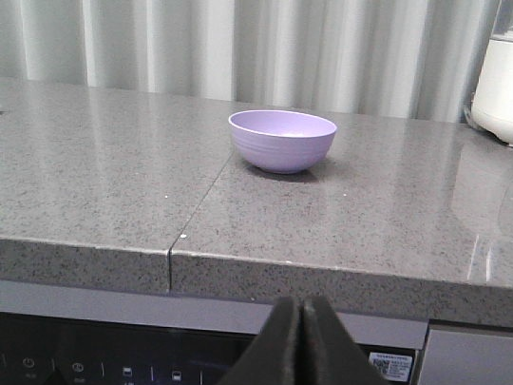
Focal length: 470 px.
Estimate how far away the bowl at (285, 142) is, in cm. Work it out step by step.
True size: about 11.8 cm
Opposite edges: (233, 142), (332, 142)
Size in pixels = 332 - 233 = 99 px
Depth = focal length * true size / size in pixels = 470 * 11.8 / 99 = 56.0 cm
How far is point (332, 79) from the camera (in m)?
0.977
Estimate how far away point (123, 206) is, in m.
0.458
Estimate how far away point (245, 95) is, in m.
0.997
